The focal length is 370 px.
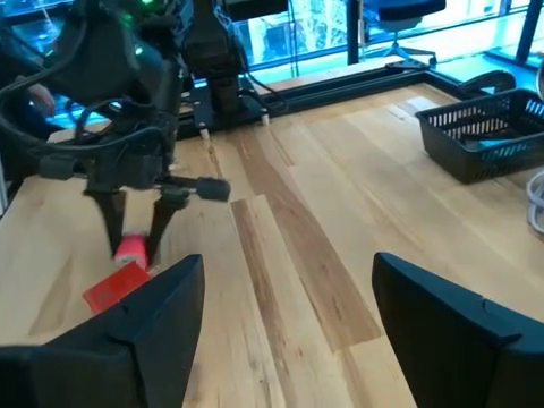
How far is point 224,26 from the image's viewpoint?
54.5 cm

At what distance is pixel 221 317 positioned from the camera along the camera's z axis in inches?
12.61

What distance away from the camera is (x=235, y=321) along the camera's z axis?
0.32 meters

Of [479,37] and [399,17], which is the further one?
[479,37]

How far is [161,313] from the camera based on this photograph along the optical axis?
0.07 meters

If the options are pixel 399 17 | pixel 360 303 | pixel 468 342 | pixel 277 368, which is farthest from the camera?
pixel 399 17

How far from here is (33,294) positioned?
372 mm

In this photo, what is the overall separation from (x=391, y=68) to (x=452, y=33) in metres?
3.39

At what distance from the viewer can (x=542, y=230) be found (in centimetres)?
34.5

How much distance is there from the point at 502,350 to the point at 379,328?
251 millimetres

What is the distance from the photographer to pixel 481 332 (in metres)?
0.06

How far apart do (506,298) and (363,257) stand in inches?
4.68

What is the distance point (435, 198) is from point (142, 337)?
410 millimetres

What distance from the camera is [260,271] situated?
359 millimetres

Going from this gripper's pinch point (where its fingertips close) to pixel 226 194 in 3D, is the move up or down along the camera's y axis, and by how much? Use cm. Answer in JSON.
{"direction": "up", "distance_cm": 2.8}

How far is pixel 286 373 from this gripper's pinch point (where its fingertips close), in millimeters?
195

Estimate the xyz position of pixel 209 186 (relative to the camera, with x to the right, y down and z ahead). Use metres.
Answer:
(-0.061, -0.017, 0.355)

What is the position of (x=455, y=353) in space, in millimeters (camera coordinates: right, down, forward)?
(35, 28, 70)

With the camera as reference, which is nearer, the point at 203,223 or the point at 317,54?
the point at 203,223

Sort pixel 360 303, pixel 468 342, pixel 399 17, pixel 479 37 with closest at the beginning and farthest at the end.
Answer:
pixel 468 342, pixel 360 303, pixel 399 17, pixel 479 37

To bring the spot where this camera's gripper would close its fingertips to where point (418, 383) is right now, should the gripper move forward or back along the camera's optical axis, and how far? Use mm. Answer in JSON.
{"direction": "back", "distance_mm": 26}

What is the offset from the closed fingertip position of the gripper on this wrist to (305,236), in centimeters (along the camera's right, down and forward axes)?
(2.8, 1.6, 28.2)

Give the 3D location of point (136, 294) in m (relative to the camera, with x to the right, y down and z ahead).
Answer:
(-0.029, 0.019, 0.076)

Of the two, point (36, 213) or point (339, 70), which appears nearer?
point (36, 213)

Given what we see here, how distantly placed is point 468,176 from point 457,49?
355.0 centimetres

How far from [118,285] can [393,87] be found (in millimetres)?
588

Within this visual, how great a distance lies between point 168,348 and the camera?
0.07 meters
